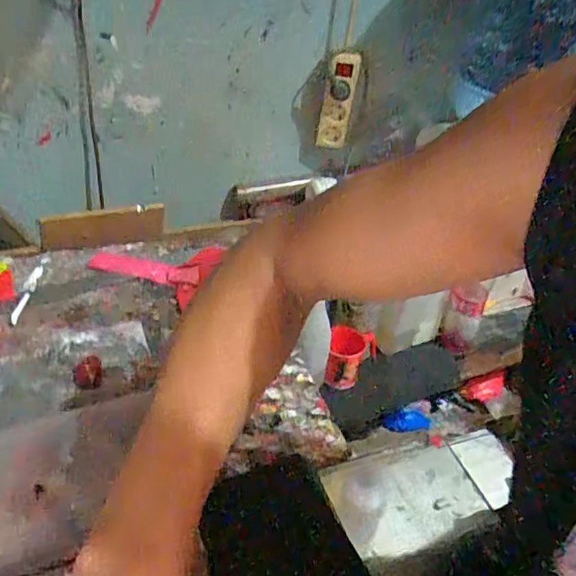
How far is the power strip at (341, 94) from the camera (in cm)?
96.8
